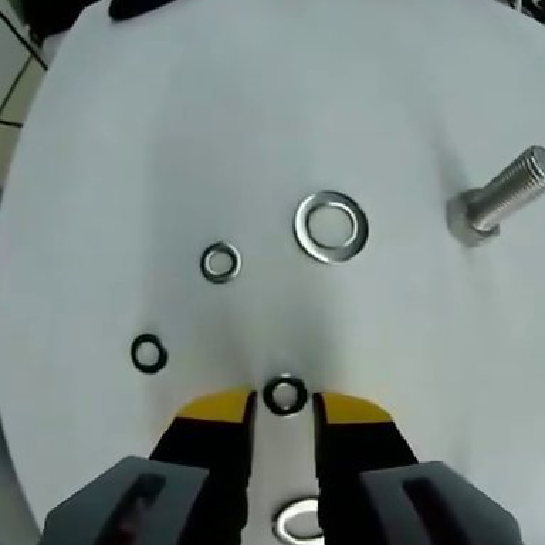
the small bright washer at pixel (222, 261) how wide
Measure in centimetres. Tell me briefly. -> roughly 1.9 cm
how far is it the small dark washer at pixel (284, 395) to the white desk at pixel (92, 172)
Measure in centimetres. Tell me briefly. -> About 16.1 cm apart.
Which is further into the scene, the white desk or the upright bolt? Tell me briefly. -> The white desk is further.
